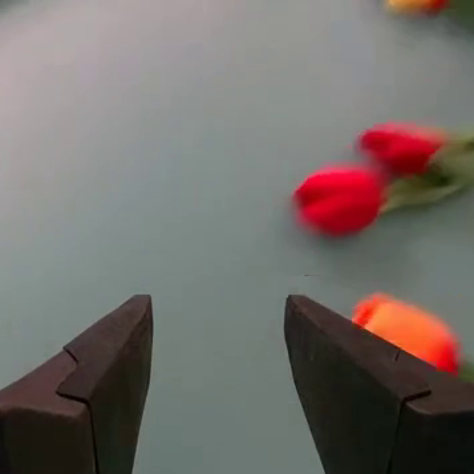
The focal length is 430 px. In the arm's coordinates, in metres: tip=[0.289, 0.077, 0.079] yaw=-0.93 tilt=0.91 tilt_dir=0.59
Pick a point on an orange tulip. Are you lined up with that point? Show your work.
Orange tulip: at (408, 329)
Spot straight below the gripper: (195, 396)
Gap right in the picture ≈ 0.087 m
Gap up in the picture ≈ 0.021 m
Picture right, in the arm's axes = (cos(yaw), sin(yaw)) = (cos(-0.93), sin(-0.93)) = (0.598, -0.802)
Picture up, in the arm's axes = (-sin(yaw), cos(yaw)) = (0.802, 0.598)
Move = gap right * picture right + gap up * picture up = 0.087 * (0.598, -0.802) + 0.021 * (0.802, 0.598) = (0.069, -0.057) m
Target = tip + move = (0.289, 0.077) + (0.069, -0.057) = (0.358, 0.020) m
Distance to move = sqrt(0.069^2 + (-0.057)^2) = 0.089 m
Lined up (within 0.02 m)? 0.089 >= 0.02, so no
